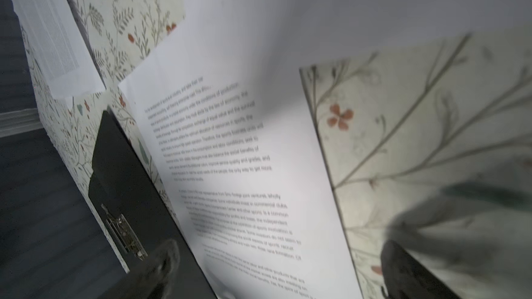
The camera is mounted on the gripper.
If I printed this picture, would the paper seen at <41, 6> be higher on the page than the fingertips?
yes
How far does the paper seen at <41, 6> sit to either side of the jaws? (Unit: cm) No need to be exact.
left: 33 centimetres
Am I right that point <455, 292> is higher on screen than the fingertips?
no
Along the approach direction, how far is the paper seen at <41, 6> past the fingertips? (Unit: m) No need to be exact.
about 0.27 metres
